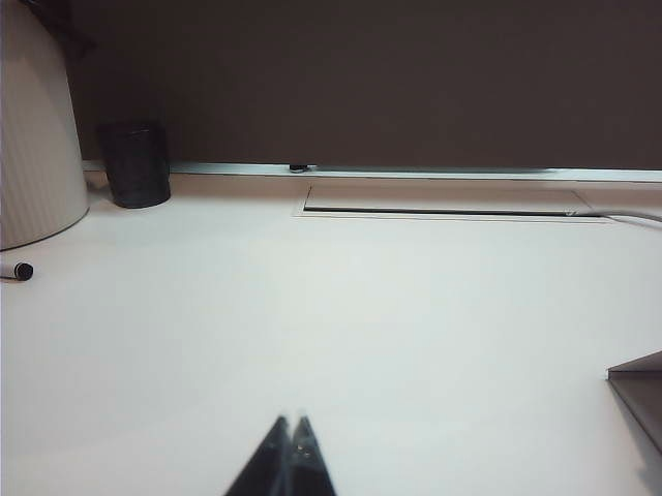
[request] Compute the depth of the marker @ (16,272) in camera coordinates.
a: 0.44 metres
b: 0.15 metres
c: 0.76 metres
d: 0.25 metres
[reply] a
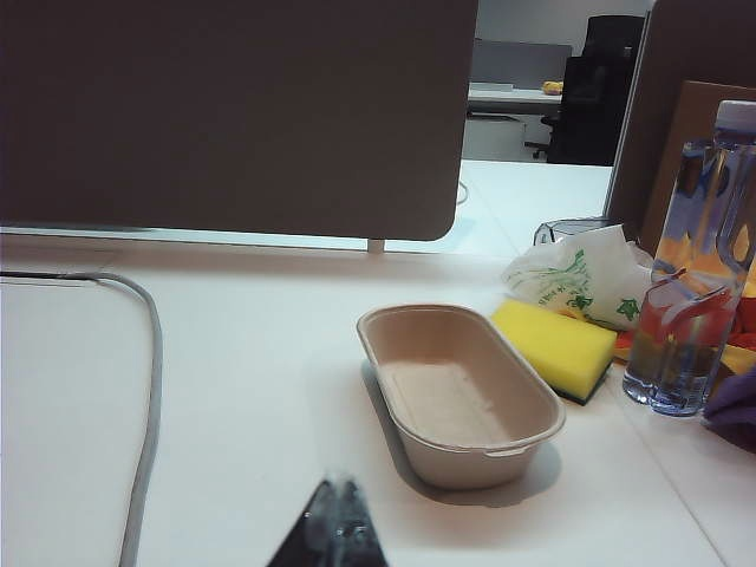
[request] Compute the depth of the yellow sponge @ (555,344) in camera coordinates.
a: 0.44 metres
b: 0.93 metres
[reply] a
